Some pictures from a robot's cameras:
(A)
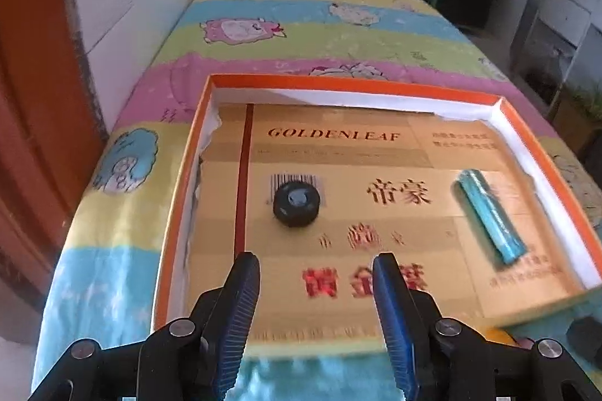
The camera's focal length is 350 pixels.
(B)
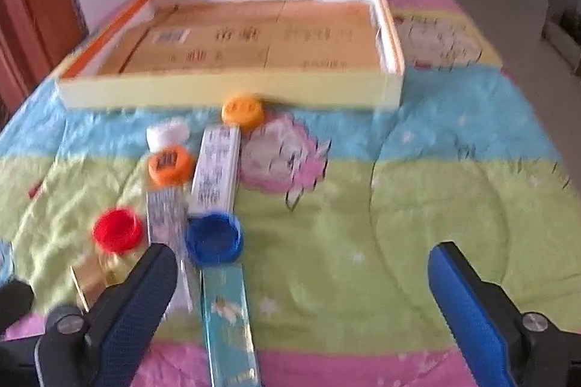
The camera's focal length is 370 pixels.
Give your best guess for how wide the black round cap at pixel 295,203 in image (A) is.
3 cm.
